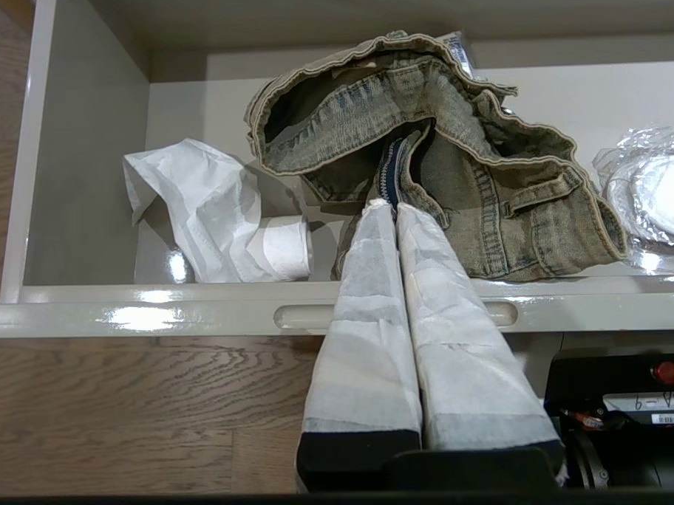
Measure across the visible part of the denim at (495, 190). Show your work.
Physical size ~ 22.0 cm
Edges: (293, 70), (613, 260)
Apparent size = sqrt((613 - 293)**2 + (260 - 70)**2) = 372 px
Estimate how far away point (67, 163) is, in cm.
38.1
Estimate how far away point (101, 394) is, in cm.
80.2
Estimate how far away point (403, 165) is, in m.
0.316
